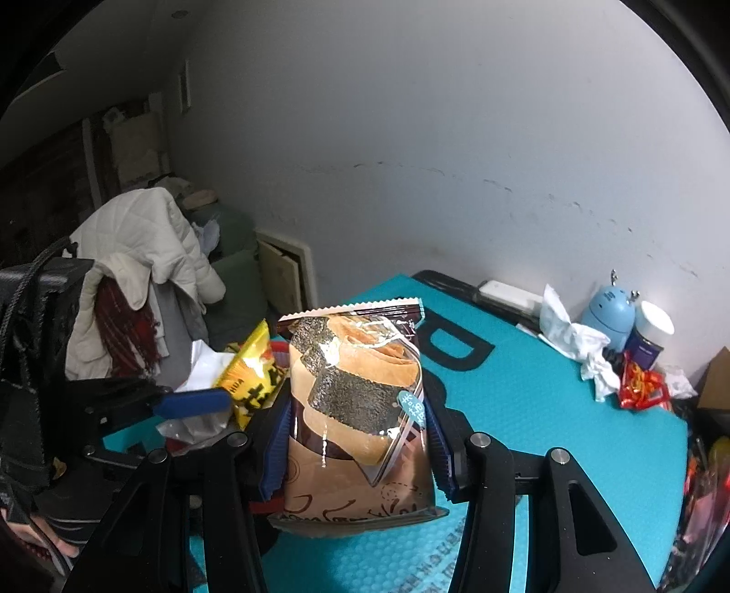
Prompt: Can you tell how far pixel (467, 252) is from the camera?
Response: I'd say 19.0 inches.

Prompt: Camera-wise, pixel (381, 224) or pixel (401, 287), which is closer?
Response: Pixel (401, 287), by the look of it.

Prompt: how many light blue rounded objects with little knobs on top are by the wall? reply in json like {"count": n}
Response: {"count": 1}

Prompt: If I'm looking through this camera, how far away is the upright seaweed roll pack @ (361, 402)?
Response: That's 4.0 inches.

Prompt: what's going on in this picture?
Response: a black gripper is holding a shiny brown snack packet upright over a teal mat, with tissues, other packets and small items around it and a white jacket draped in the background.

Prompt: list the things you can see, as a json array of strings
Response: ["black gripper", "brown snack packet", "yellow and black packet", "teal mat", "crumpled tissues", "light blue rounded object", "dark blue container with a white lid", "red packet", "white jacket", "dark red cloth", "white wall"]

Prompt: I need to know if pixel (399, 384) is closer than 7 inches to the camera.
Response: yes

